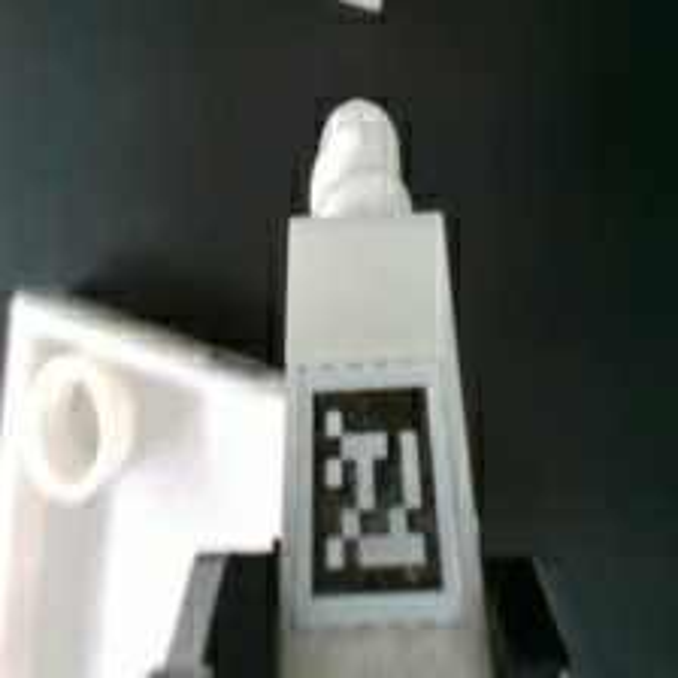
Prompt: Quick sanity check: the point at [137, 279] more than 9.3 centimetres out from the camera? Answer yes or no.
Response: Yes.

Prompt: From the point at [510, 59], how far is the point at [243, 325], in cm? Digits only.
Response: 13.5

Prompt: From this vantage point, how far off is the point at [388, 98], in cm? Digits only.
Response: 21.0

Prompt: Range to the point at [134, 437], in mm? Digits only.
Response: 212

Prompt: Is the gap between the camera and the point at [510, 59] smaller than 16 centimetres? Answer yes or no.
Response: No.

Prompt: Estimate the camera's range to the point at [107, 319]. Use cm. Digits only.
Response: 20.6

